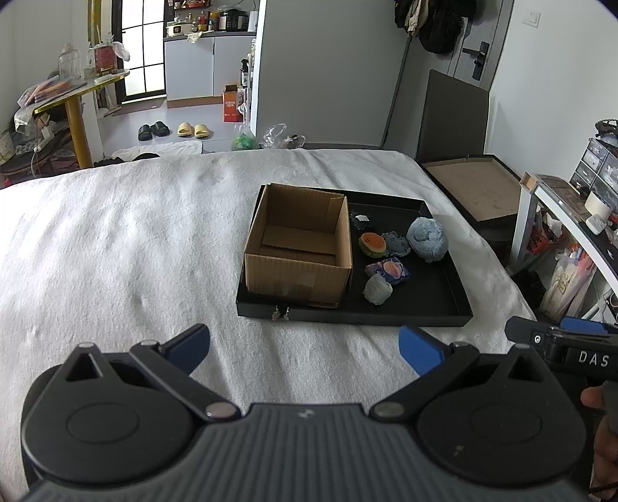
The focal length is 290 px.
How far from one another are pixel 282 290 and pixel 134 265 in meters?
0.299

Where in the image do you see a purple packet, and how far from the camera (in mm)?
(388, 271), 508 mm

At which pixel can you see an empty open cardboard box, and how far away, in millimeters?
(299,247), 535 millimeters

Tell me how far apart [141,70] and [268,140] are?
7.318 ft

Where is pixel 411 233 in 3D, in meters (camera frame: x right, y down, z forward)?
(0.220, -0.048, 0.564)

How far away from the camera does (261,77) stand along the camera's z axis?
1.438m

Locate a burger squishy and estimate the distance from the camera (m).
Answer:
(373,244), 0.545 m

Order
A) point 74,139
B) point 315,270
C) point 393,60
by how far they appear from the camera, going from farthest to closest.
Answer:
point 393,60, point 74,139, point 315,270

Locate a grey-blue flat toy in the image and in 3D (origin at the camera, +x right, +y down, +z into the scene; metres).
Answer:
[396,243], at (0.188, -0.028, 0.573)

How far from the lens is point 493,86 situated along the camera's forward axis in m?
0.910

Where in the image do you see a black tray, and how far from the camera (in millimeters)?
(455,308), 491 millimeters

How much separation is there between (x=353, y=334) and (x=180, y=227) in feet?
1.344

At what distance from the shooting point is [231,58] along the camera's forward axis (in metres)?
2.166

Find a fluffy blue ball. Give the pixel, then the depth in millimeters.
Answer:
(427, 238), 543 millimeters

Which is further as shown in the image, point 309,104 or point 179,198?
point 309,104

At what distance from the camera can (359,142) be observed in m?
1.915

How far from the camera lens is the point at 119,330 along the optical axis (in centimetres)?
38.1

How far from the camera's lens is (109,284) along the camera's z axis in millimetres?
441

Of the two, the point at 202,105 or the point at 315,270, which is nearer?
the point at 315,270

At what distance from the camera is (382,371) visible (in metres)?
0.400

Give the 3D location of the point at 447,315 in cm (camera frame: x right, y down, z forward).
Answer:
(23.7, 9.8, 43.3)

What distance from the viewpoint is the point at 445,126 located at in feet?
3.082

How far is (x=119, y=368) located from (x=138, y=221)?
0.603m
